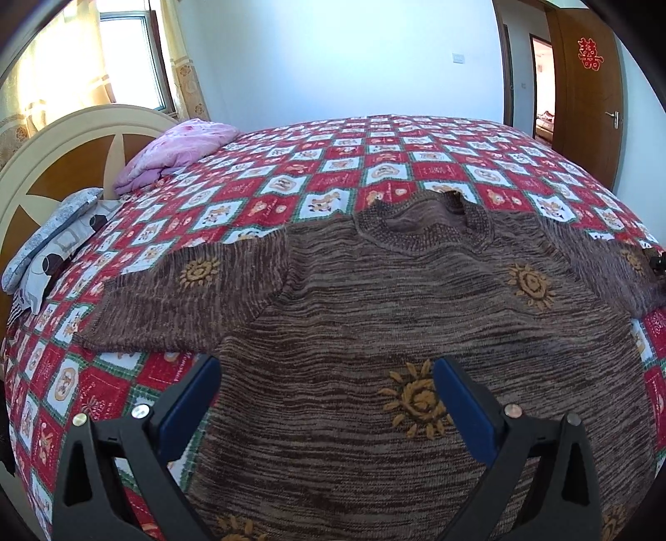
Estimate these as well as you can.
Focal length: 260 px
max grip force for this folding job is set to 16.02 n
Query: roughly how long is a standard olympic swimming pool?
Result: 50 metres
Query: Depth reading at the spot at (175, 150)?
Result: 80.6 cm
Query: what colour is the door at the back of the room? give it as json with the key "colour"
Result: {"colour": "brown"}
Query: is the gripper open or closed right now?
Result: the gripper is open.
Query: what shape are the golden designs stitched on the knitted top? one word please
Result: sunflowers
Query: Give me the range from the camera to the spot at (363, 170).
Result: 43.4 cm
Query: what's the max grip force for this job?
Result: 16.02 n
